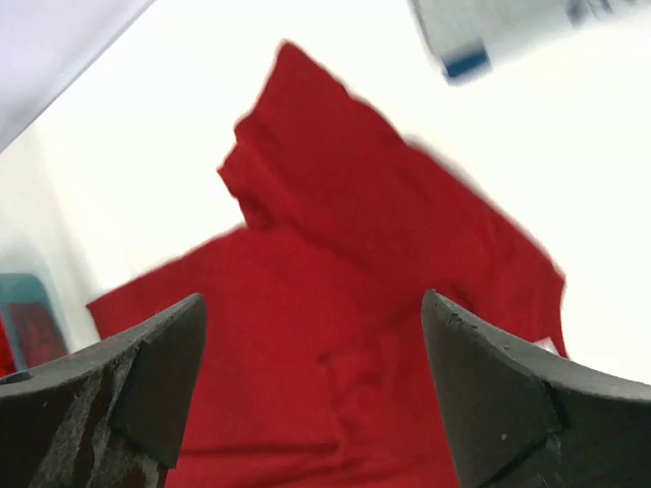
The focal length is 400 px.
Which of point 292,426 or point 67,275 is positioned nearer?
point 292,426

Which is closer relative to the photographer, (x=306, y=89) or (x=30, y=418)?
(x=30, y=418)

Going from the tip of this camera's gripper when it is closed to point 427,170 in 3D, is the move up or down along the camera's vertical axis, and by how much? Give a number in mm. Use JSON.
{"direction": "up", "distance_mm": 89}

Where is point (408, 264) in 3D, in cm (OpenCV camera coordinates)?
(7.8, 1.6, 37.4)

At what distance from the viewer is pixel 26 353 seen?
2.052ft

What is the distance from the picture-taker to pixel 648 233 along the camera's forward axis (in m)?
0.292

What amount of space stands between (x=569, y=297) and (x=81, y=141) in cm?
65.0

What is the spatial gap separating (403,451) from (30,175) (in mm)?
713

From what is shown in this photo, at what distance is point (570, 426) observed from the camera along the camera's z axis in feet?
0.207

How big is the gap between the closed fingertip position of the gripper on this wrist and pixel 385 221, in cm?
24.4

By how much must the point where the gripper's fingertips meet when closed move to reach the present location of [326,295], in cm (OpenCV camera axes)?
(0.4, 3.0, 27.3)

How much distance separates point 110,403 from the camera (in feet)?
0.259

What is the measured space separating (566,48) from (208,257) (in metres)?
0.417

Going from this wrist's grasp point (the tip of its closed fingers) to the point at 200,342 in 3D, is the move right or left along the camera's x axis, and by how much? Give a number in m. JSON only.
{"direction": "left", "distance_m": 0.040}

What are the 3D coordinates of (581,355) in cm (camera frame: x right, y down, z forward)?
(21.0, 8.9, 32.3)

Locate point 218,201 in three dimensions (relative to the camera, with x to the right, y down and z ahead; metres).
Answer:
(-0.129, -0.055, 0.478)

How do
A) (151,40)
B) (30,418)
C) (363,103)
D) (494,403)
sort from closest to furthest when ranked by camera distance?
1. (30,418)
2. (494,403)
3. (363,103)
4. (151,40)

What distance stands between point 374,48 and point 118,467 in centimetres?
37.5

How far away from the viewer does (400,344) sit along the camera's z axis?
15.28 inches

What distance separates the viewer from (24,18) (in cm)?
48.1

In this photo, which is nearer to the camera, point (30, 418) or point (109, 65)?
point (30, 418)

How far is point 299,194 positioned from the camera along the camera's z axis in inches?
16.66

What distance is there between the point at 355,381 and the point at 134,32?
1.671ft

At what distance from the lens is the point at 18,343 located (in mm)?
619

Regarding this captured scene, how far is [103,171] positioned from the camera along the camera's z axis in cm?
57.1

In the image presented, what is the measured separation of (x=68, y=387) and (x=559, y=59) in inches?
14.36

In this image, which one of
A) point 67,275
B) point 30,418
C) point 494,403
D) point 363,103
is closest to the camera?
point 30,418
